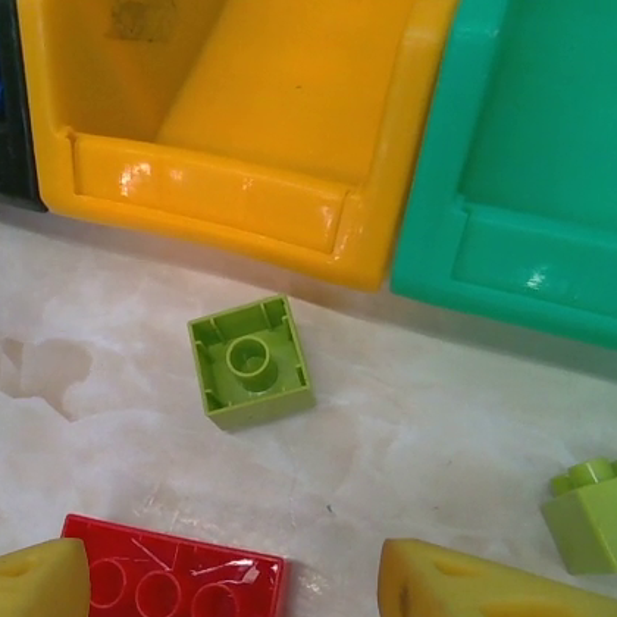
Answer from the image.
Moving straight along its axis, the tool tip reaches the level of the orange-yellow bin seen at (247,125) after 176 mm.
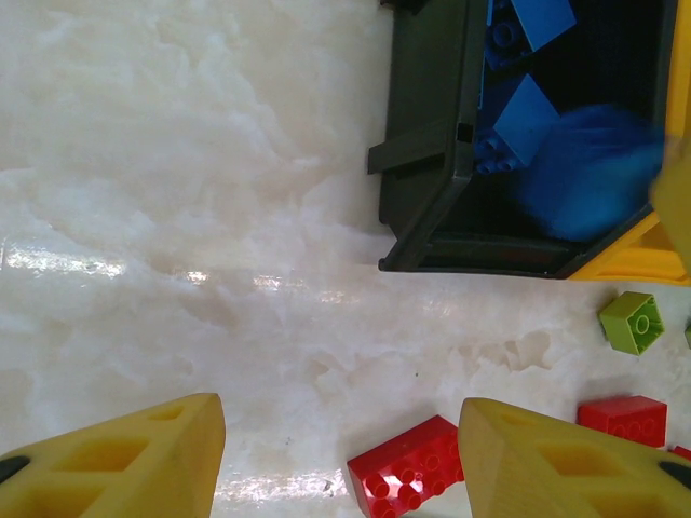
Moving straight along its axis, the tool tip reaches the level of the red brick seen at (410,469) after 86 mm.
